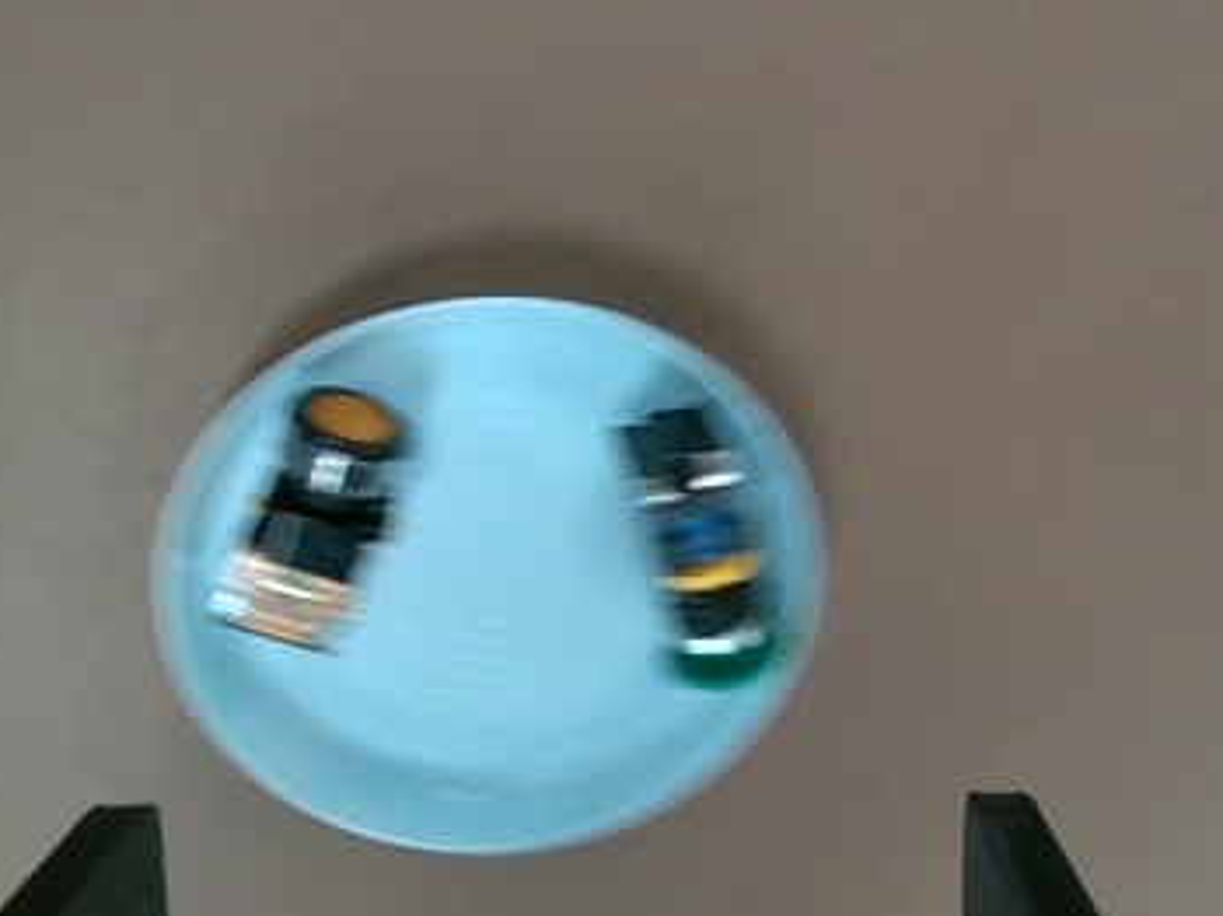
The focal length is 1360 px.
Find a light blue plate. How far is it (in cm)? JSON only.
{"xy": [494, 707], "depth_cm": 42.3}
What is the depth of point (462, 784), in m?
0.430
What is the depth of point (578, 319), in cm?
36.8
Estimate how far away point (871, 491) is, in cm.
41.3
